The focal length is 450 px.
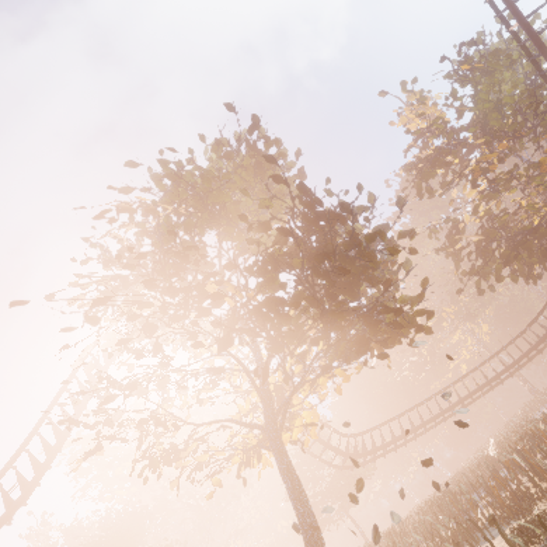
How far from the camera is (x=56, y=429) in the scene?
2412cm

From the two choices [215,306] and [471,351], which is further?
[471,351]

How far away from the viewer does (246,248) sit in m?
15.5

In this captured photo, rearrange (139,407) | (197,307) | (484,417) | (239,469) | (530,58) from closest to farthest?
(197,307), (239,469), (530,58), (139,407), (484,417)

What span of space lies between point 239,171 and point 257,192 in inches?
40.8

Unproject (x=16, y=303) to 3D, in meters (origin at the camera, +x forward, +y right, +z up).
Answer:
(10.37, -5.54, -0.56)

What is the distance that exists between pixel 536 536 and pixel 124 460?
4272 cm

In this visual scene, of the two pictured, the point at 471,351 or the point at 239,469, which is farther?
the point at 471,351

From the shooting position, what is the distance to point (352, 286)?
12.1m

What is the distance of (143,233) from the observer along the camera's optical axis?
14.8 meters

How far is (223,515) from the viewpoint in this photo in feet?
189

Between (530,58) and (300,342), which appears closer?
(300,342)

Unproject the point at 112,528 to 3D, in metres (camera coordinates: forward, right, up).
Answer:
(39.73, -12.37, -19.45)

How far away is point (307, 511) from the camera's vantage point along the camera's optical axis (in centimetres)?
1201

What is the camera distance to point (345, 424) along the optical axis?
13109mm

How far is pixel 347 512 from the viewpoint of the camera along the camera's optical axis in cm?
4402

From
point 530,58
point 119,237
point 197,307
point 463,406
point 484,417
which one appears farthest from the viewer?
point 484,417

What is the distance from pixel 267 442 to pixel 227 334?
619 centimetres

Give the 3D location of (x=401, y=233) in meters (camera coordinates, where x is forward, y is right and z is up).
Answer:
(14.83, 4.35, 1.40)

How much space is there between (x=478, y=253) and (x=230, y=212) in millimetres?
17709

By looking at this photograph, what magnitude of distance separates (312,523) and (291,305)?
17.7ft

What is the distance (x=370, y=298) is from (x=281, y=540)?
6419 centimetres

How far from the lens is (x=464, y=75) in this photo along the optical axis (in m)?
24.8
